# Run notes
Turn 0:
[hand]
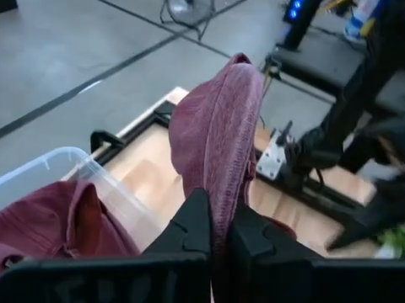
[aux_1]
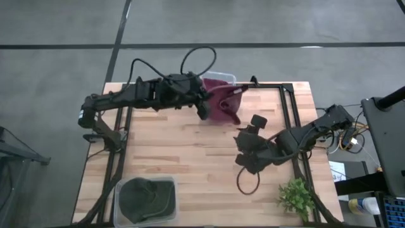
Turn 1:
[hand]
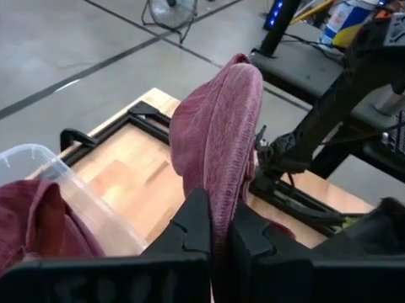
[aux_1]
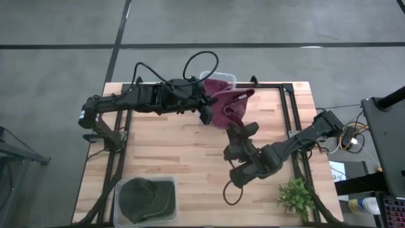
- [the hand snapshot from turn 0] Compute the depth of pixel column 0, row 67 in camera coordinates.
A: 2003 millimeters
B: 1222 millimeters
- A
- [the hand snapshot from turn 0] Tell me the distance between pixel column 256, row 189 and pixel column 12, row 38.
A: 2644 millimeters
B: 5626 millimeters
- A
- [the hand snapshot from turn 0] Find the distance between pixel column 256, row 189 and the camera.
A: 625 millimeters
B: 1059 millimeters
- A
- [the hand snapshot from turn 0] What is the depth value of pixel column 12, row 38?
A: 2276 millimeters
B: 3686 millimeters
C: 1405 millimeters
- A
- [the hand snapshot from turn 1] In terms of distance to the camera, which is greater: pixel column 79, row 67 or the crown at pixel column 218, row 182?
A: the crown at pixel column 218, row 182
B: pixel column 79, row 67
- B
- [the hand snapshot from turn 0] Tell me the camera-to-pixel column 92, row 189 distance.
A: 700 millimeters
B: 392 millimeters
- B
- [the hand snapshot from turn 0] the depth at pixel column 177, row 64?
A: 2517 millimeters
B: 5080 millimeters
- A
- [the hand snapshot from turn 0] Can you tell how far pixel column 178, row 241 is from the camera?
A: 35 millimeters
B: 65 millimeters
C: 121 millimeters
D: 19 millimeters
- B
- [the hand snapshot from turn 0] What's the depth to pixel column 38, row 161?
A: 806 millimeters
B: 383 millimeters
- B
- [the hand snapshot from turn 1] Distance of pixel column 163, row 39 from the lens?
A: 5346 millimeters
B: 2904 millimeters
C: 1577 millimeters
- B
